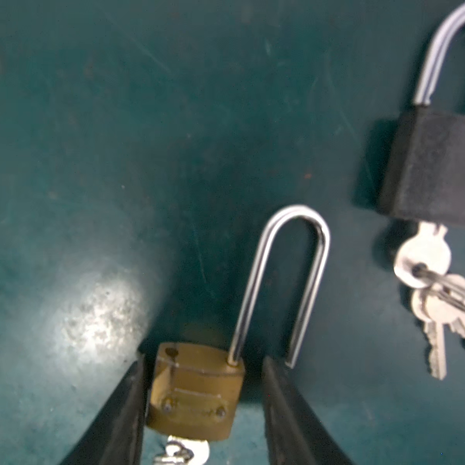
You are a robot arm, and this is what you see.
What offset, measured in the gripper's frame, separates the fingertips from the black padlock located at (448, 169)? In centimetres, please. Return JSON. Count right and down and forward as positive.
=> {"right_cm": 6.8, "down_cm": -6.8, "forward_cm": 0.8}
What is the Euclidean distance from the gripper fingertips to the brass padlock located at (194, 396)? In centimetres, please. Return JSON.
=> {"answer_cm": 0.9}
